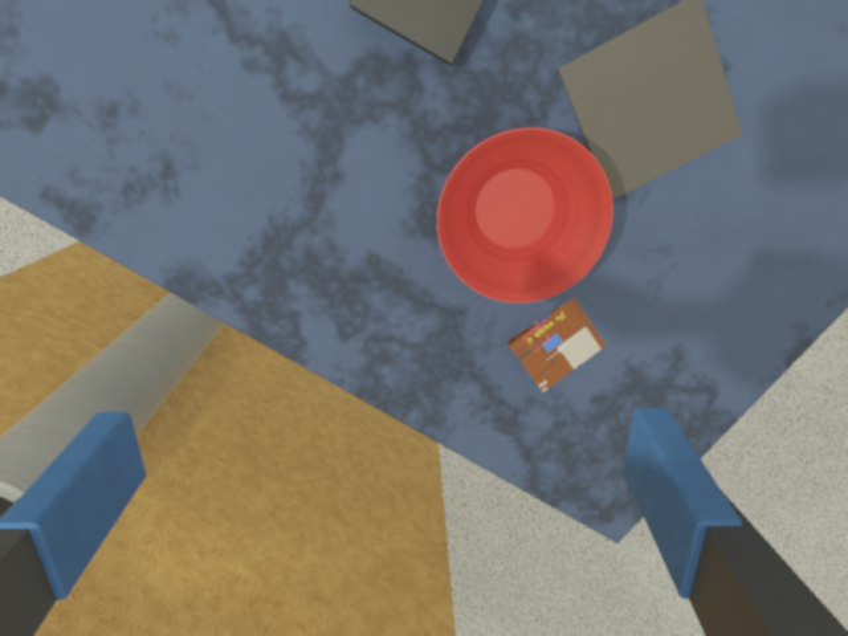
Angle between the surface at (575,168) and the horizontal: 53°
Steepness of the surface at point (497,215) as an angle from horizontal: 0°
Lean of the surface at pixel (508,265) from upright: 38°
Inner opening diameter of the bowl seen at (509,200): 0.104 m
